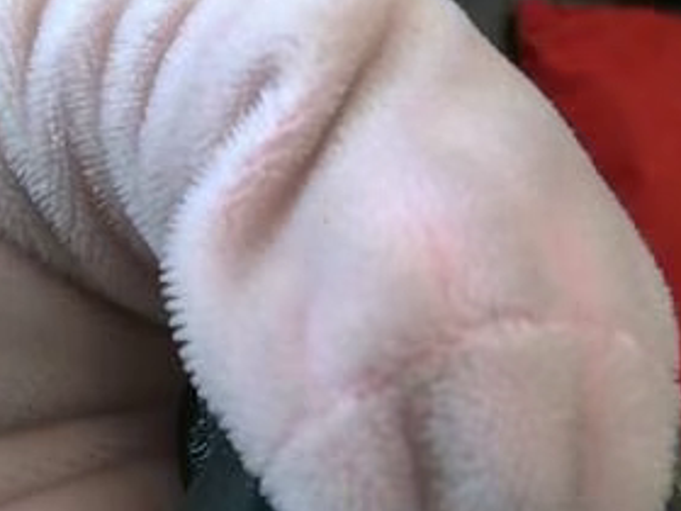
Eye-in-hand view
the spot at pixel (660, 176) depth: 78.3 cm
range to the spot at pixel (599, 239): 6.7 cm
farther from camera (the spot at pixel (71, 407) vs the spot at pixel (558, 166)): The spot at pixel (71, 407)
